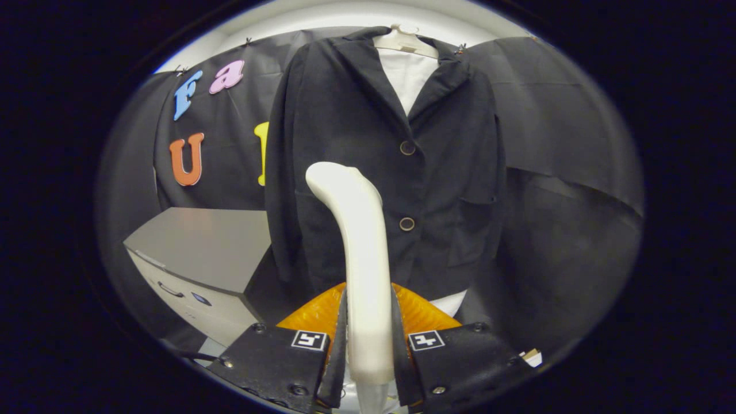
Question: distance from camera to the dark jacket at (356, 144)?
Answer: Close to 230 millimeters.

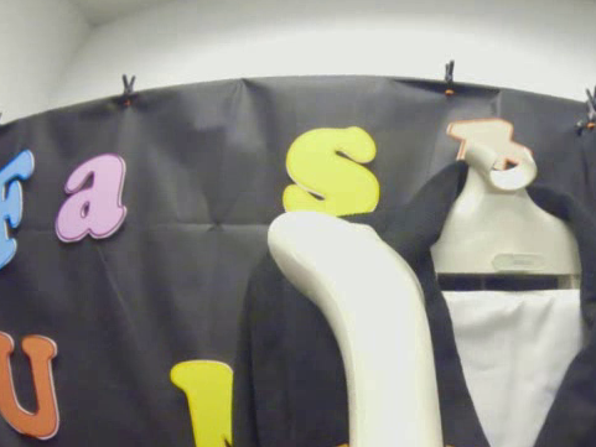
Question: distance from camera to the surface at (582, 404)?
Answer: Close to 197 millimeters.

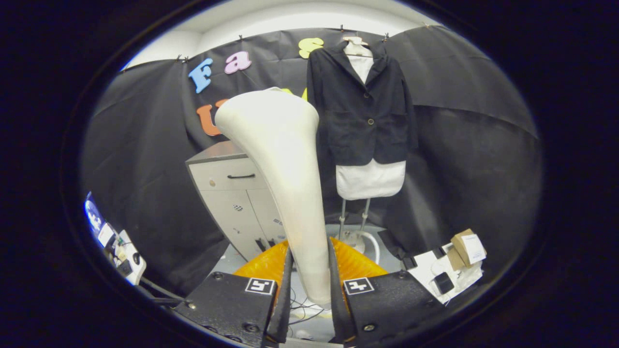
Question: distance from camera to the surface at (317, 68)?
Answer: Close to 478 millimeters.

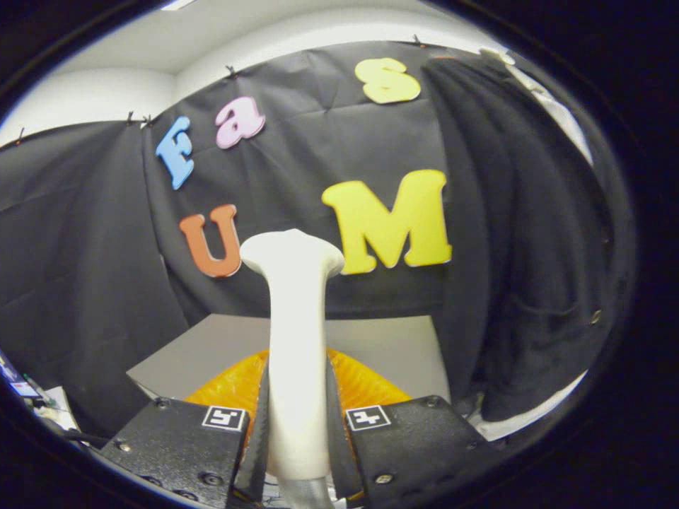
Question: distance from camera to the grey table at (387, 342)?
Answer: Close to 364 millimeters.

